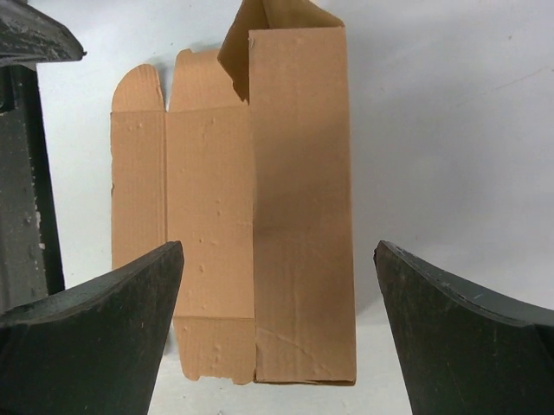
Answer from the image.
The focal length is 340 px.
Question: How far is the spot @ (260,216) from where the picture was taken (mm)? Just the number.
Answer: 164

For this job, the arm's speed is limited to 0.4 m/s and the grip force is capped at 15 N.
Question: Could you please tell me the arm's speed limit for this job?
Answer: 0.4 m/s

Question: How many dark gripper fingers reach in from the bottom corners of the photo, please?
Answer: Two fingers.

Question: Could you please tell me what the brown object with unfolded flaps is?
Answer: It is a partly folded cardboard box.

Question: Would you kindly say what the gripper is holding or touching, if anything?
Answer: The gripper does not appear to be holding anything.

